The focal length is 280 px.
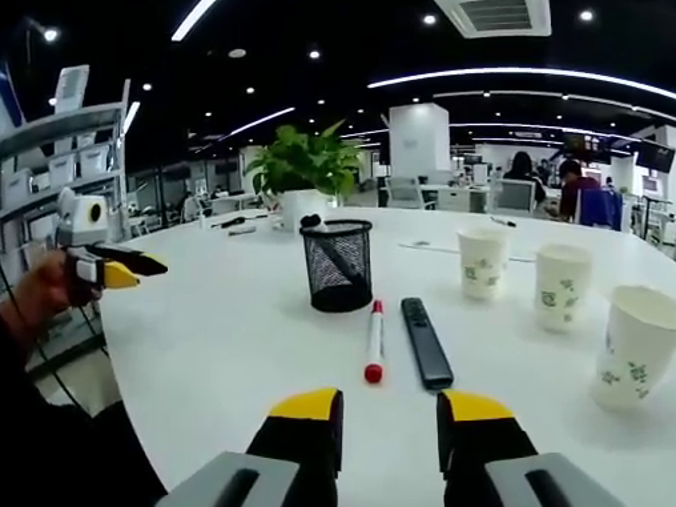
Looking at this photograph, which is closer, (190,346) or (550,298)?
(550,298)

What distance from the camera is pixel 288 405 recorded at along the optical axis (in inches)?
3.62

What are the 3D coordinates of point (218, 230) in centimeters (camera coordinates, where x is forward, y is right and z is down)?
(108.5, -49.5, -9.6)

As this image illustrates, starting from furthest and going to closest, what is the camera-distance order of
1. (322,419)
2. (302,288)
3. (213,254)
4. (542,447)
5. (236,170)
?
1. (236,170)
2. (213,254)
3. (302,288)
4. (542,447)
5. (322,419)

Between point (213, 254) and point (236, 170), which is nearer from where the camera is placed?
point (213, 254)

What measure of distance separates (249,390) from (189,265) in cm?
50.0

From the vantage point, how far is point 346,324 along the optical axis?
11.93 inches

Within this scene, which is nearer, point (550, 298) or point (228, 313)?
point (550, 298)

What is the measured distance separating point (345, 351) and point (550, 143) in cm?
651.8

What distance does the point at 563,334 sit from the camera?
0.212 m

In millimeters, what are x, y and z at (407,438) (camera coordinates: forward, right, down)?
(146, 40, 118)

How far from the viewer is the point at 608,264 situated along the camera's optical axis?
37.5 cm

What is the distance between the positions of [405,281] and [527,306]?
18.1cm

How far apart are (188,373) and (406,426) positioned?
204mm

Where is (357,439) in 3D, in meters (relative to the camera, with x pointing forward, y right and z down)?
(0.151, 0.008, 0.119)

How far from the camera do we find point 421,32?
8.221 ft

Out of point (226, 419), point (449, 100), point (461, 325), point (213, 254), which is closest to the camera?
point (226, 419)

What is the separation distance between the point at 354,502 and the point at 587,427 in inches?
6.36

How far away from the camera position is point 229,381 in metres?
0.217

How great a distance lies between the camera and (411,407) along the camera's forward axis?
0.172 metres

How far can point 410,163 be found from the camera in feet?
16.575

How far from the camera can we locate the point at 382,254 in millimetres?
556

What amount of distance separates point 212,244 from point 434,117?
5209mm
